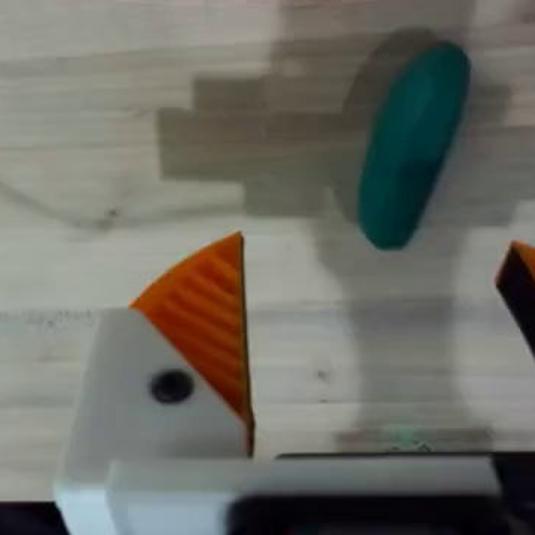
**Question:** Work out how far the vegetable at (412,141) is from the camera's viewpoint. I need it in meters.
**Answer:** About 0.203m.

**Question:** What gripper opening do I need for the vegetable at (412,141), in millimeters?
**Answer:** roughly 30mm

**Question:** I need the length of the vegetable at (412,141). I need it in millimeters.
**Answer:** Probably 80mm.

